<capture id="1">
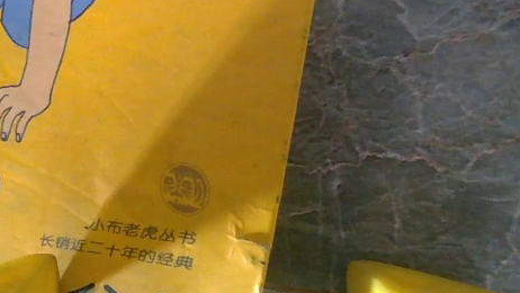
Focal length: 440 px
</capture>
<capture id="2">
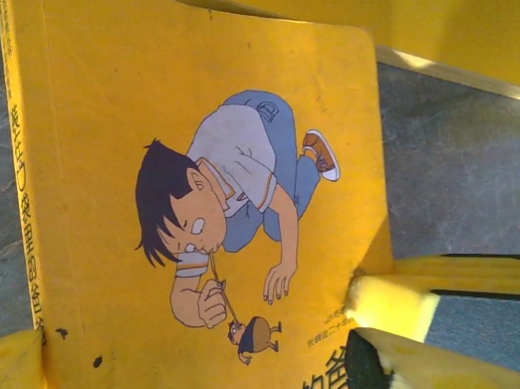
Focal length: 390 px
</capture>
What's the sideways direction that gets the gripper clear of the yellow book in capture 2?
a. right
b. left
a. right
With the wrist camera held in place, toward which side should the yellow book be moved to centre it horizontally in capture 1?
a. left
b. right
b. right
